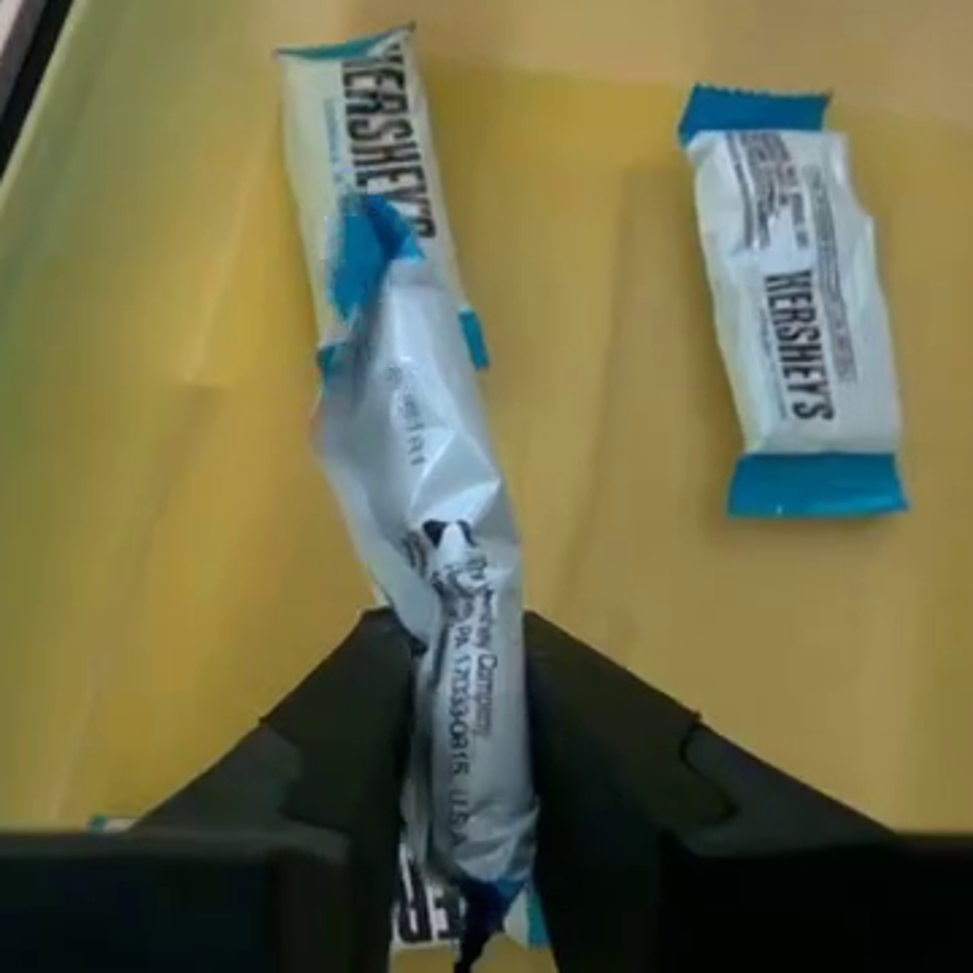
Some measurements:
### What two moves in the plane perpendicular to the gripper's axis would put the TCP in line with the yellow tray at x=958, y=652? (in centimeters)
Shift 9.7 cm to the right and 2.7 cm down.

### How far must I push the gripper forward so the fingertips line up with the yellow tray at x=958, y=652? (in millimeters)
About 44 mm, forward only.

